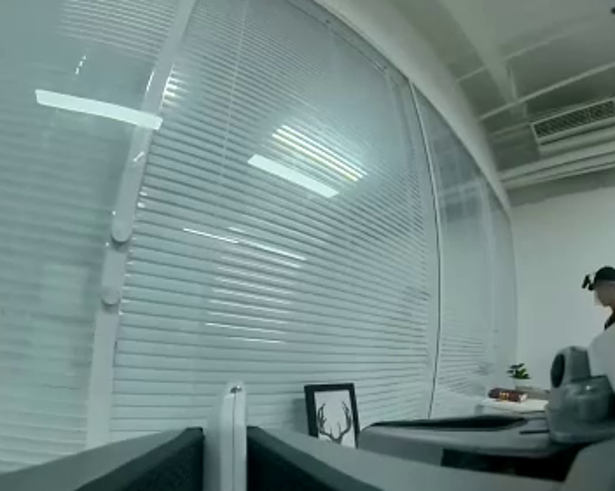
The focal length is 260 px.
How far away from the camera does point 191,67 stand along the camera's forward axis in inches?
21.21

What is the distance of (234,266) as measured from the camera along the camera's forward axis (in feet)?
1.63

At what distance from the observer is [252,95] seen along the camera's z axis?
63.8 centimetres

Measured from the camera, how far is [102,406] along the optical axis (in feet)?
0.87

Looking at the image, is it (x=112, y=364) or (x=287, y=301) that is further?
(x=287, y=301)

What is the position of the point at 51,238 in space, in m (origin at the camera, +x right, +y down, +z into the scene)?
(-0.383, -0.030, 0.284)

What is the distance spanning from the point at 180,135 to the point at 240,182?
156mm

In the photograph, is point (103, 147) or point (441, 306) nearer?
point (103, 147)

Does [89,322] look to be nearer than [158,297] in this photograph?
Yes

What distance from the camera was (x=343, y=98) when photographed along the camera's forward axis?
0.91 metres

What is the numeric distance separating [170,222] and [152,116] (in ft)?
0.71

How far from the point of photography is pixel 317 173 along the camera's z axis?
716mm

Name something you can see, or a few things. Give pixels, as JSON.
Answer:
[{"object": "person", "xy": [607, 294]}]

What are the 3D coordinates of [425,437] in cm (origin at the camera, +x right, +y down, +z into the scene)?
(7.1, 9.8, 12.4)

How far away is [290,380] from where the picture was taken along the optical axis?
1.737 ft

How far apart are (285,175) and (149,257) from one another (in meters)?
0.38

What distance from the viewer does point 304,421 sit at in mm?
529

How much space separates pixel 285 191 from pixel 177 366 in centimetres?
44.7
